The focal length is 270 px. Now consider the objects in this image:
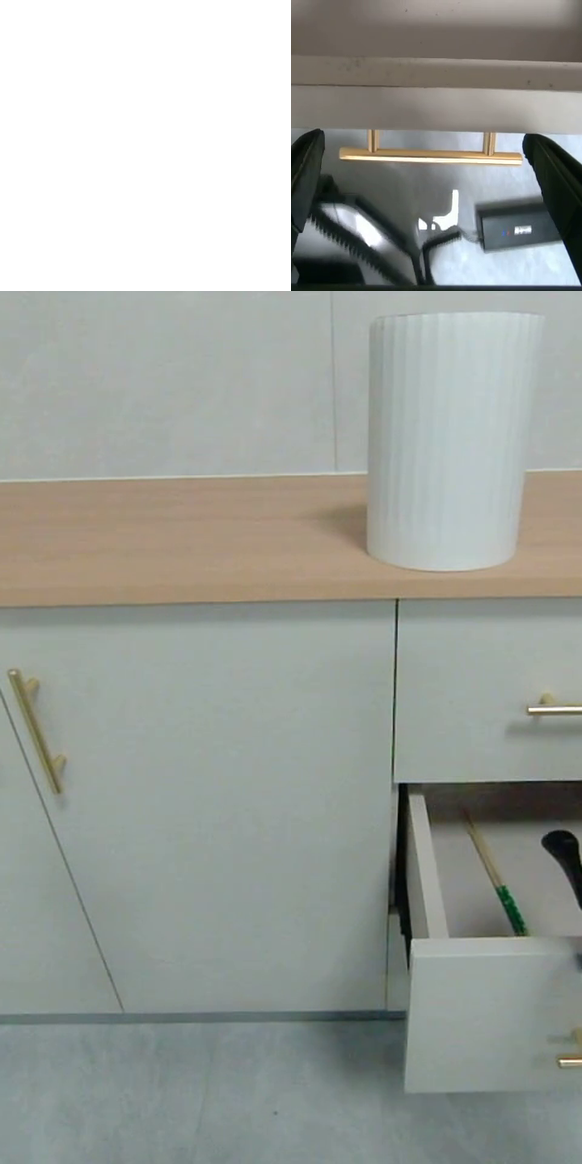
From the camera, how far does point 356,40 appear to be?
0.269 meters

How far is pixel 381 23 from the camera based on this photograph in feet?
0.914

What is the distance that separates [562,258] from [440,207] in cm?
37.6

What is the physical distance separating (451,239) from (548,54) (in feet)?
1.866

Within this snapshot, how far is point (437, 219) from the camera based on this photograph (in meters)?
0.717

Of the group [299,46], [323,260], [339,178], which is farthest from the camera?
[339,178]

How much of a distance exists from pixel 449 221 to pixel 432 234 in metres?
0.063

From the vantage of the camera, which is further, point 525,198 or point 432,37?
point 525,198

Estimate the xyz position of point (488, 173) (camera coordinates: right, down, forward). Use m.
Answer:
(0.133, 0.073, 0.708)

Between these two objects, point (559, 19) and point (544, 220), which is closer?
point (559, 19)

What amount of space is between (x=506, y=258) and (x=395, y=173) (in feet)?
1.297

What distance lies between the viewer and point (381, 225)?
0.438 meters

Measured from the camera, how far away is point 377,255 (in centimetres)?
42.6

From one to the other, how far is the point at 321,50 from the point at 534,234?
27.42 inches

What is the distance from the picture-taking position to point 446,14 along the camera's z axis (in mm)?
288

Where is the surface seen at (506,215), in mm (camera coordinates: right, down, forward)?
(183, 186, 717)

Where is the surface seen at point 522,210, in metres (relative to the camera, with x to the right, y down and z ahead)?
(0.222, 0.172, 0.727)

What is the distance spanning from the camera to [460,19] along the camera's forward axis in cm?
29.0

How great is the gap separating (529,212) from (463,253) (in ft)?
0.684

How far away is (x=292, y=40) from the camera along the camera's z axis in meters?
0.255

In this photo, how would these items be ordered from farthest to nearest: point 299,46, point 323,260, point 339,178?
1. point 339,178
2. point 323,260
3. point 299,46

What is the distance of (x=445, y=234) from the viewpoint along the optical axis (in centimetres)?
72.8

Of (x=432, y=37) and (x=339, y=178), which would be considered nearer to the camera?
(x=432, y=37)
